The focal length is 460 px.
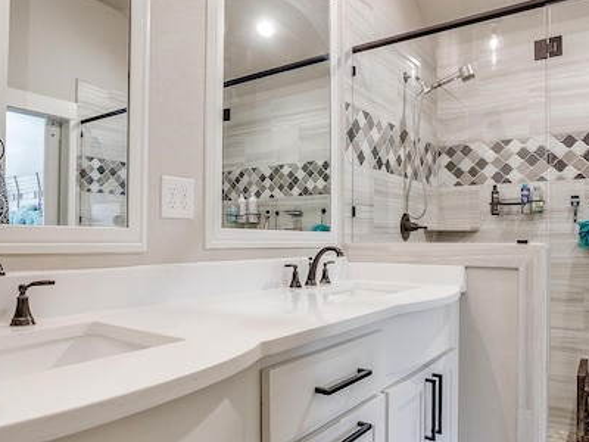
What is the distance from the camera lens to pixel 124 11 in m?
1.22

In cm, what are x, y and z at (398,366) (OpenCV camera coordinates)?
(28, 40, 122)

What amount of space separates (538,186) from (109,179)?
2489 millimetres

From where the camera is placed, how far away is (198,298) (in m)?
1.31

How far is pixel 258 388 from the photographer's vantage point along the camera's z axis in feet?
2.48

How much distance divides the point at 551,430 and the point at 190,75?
261 cm

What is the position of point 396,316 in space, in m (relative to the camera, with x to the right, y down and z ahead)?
(0.27, 0.25, 1.20)

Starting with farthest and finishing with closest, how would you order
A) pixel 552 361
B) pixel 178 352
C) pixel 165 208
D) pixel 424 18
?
pixel 424 18, pixel 552 361, pixel 165 208, pixel 178 352

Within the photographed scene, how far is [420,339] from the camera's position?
1333mm

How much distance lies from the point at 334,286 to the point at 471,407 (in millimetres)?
661

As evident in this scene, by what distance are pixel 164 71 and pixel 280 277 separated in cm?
78

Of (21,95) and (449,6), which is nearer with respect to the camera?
(21,95)

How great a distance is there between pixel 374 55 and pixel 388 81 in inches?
7.4

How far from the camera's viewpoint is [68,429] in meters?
0.43

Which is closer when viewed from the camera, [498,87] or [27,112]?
[27,112]

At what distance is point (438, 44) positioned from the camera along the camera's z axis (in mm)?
2510

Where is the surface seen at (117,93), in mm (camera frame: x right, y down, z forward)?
(-456, -324, 1196)

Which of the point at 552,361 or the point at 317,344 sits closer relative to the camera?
the point at 317,344

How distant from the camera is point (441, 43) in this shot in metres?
2.50

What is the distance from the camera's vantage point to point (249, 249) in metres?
1.58

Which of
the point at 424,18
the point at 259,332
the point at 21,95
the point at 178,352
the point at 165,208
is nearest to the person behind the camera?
the point at 178,352

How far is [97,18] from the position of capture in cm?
119

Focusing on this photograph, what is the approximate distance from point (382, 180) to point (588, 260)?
4.16ft
